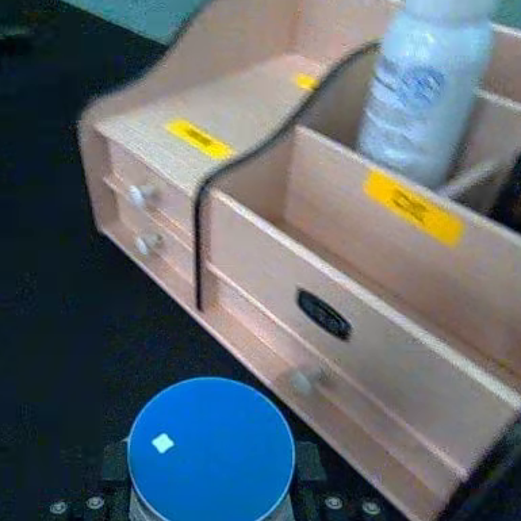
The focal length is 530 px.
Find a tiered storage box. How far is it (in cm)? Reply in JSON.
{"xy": [406, 280], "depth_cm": 26.0}
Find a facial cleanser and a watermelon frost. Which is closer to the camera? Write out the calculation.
Facial cleanser: at (426, 79), depth ≈ 21.7 cm
Watermelon frost: at (210, 458), depth ≈ 14.7 cm
Comparison: 14.7 < 21.7
Closer to the camera: watermelon frost
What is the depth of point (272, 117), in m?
0.328
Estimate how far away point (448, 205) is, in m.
0.224
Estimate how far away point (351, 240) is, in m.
0.277
